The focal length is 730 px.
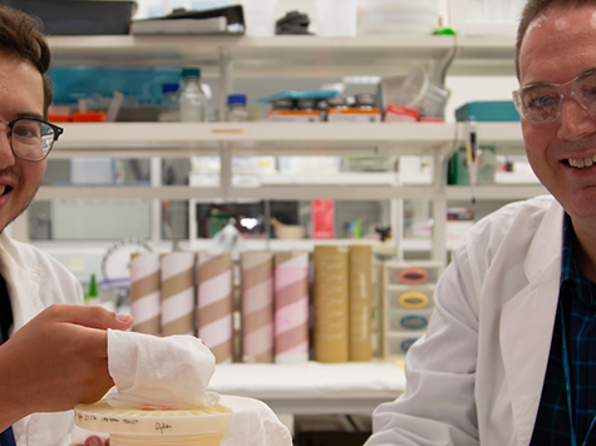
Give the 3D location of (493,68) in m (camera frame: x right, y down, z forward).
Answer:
(0.81, -0.64, 3.05)

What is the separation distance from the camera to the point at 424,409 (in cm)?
142

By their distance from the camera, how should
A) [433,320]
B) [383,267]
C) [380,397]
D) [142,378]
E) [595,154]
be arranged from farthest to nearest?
[383,267] → [380,397] → [433,320] → [595,154] → [142,378]

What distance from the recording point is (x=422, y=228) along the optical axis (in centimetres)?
513

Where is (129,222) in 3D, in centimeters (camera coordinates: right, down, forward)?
(-123, 0, 531)

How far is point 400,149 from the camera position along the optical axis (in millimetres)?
2979

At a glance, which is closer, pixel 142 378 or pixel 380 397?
pixel 142 378

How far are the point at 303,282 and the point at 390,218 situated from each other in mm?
2773

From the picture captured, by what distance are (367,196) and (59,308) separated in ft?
7.02

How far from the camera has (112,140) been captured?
8.21ft

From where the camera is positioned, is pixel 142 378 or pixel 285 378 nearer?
pixel 142 378

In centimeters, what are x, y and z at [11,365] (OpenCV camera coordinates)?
(-31, 15, 78)

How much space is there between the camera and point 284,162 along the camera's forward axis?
5.24 metres

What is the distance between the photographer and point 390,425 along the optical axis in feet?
4.65

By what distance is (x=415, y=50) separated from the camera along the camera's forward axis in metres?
2.74

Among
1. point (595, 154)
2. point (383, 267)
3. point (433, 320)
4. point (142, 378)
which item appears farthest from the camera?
point (383, 267)

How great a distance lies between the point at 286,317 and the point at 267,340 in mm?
102

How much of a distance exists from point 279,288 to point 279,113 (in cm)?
62

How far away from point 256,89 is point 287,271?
3.31 metres

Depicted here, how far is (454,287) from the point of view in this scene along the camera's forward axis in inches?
60.1

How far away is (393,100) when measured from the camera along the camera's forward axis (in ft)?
9.14

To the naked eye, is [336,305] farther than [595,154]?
Yes

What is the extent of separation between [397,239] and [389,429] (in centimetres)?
325
